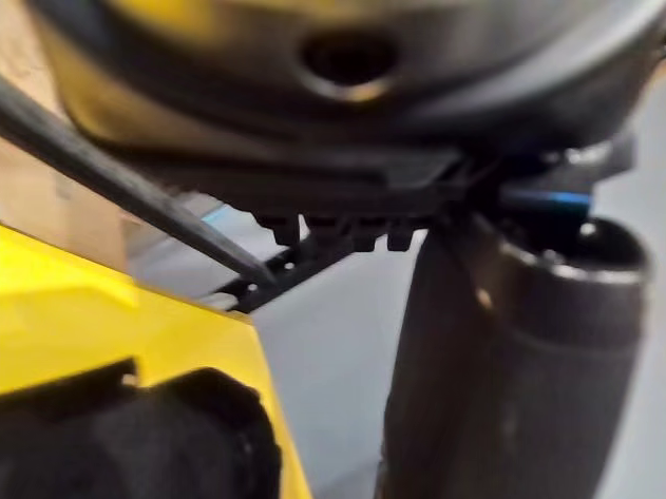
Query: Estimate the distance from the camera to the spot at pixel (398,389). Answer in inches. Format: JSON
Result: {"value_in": 2.9}
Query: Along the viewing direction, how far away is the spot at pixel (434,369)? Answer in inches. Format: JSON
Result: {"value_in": 2.4}
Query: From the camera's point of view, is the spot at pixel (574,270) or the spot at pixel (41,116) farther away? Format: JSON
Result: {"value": "spot at pixel (41,116)"}
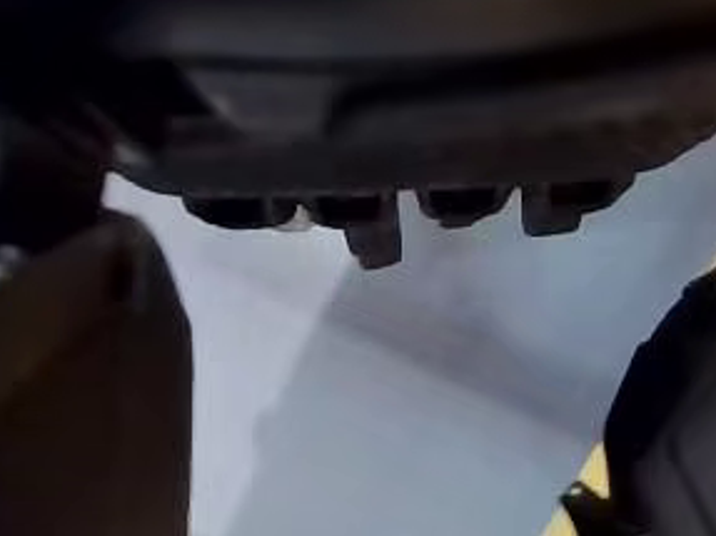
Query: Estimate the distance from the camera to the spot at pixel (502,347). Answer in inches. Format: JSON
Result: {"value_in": 36.4}
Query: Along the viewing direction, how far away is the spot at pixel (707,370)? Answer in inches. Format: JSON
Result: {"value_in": 11.8}
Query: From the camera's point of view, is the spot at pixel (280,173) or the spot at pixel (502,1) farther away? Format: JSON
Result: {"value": "spot at pixel (280,173)"}
